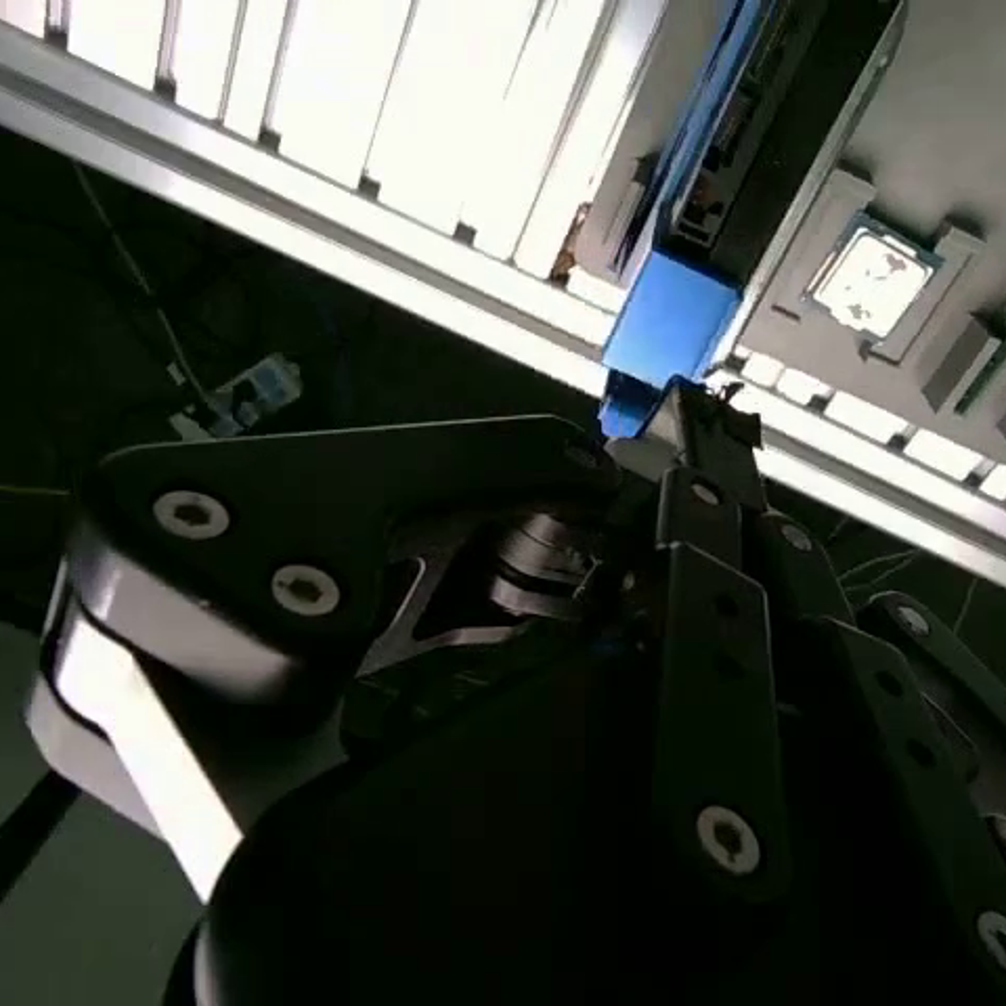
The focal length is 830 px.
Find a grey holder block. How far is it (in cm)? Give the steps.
Pixel: (960, 365)
Opposite edges: (930, 403), (985, 327)
Span in pixels = sqrt((985 - 930)**2 + (403 - 327)**2) = 94 px
Real span ~ 3.4 cm
Distance = focal length * real span / span in pixels = 830 * 3.4 / 94 = 30.0 cm
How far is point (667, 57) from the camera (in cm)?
27.9
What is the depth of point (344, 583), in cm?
7.7
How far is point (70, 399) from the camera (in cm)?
130.0
